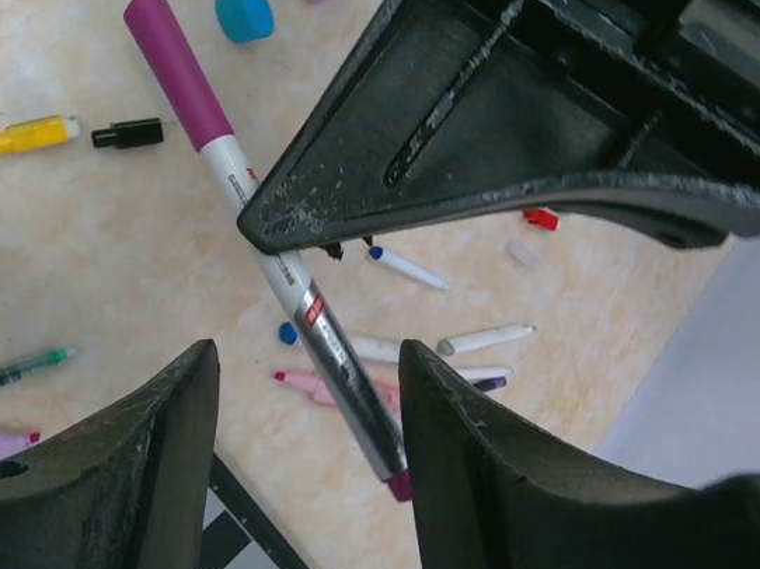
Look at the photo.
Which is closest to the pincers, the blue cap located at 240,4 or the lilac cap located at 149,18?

I'd say the lilac cap.

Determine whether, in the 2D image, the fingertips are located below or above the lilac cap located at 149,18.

The fingertips appear below the lilac cap located at 149,18 in the 2D image.

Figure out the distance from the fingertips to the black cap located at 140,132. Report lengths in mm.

I estimate 197 millimetres.

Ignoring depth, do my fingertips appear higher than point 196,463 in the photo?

Yes.

